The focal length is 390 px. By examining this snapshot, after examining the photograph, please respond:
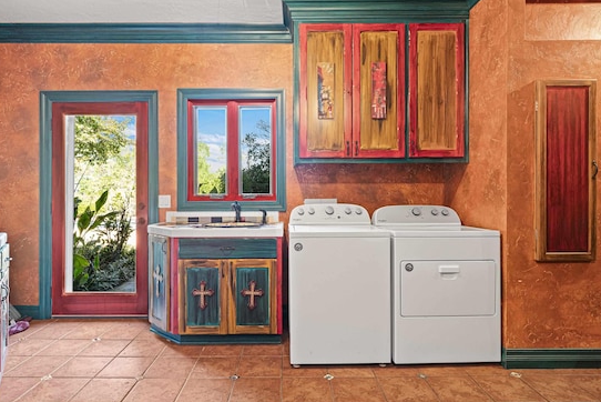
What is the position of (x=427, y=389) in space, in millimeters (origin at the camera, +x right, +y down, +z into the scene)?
(730, 1084, 2272)

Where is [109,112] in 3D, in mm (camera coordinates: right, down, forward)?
(-1723, -793, 3443)

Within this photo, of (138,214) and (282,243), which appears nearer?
(282,243)

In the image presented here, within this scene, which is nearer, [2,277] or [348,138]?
[2,277]

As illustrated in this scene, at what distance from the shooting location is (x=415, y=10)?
3.06 meters

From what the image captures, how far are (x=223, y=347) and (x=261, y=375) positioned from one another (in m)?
0.56

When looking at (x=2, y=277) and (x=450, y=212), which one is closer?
(x=2, y=277)

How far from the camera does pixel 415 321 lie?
2.56 metres

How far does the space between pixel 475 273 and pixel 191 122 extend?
8.50 ft

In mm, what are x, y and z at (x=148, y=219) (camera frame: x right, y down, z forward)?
(-1373, 164, 3457)

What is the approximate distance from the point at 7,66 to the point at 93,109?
2.72 ft

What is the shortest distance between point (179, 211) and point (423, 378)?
2313mm

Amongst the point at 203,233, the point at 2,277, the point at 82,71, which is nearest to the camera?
the point at 2,277

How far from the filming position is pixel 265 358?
8.78 ft

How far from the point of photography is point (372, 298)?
2.55m

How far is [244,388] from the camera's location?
2251 mm

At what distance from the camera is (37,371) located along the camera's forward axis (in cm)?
242

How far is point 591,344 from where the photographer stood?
101 inches

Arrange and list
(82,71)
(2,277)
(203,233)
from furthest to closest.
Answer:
(82,71) > (203,233) > (2,277)

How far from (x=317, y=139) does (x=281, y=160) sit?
522mm

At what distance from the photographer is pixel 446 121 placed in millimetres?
3050

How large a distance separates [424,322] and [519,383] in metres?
0.61

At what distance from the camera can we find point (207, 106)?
3.48m
